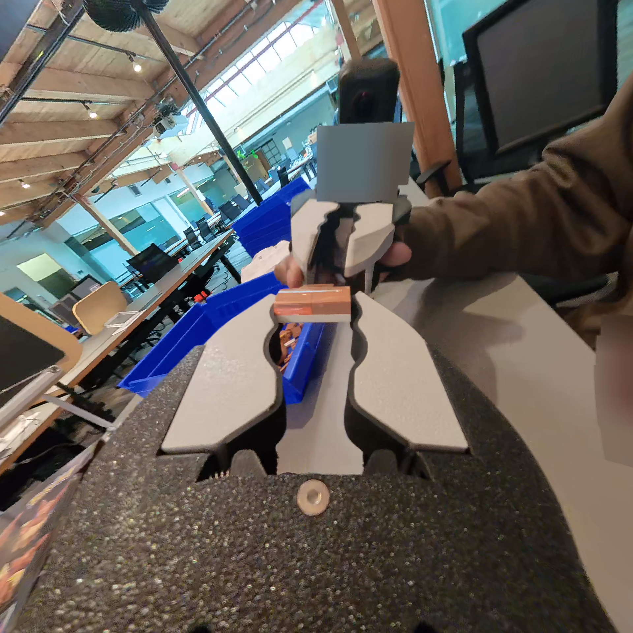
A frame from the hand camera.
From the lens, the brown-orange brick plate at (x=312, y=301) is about 111 millimetres away.
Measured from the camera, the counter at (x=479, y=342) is 272 millimetres away.
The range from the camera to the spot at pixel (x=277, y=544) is 44 millimetres.
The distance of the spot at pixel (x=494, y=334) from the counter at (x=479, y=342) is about 17 millimetres.
